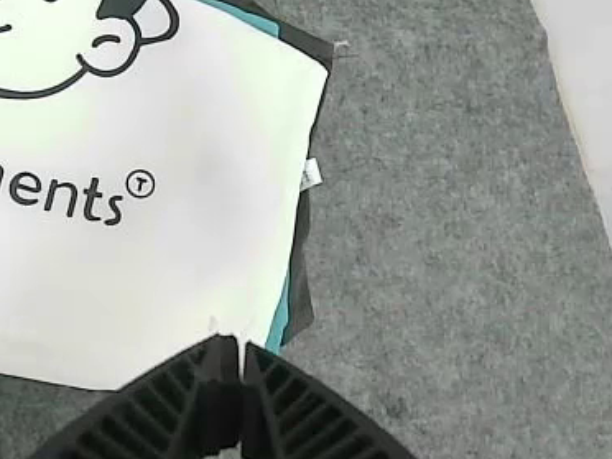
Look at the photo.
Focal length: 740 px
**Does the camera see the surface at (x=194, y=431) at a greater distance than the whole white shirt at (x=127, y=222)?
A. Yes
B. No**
B

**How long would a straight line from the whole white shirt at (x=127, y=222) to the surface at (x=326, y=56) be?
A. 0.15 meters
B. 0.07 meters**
A

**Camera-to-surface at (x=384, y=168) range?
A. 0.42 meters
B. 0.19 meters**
A

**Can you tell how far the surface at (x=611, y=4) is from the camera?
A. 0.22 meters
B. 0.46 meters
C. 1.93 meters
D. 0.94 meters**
B

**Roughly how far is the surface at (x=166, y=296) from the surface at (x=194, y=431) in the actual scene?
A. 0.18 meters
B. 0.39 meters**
A

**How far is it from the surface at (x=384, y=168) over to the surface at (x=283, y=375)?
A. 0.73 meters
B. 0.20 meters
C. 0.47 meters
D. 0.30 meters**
D

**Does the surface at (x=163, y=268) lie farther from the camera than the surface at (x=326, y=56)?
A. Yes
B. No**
B

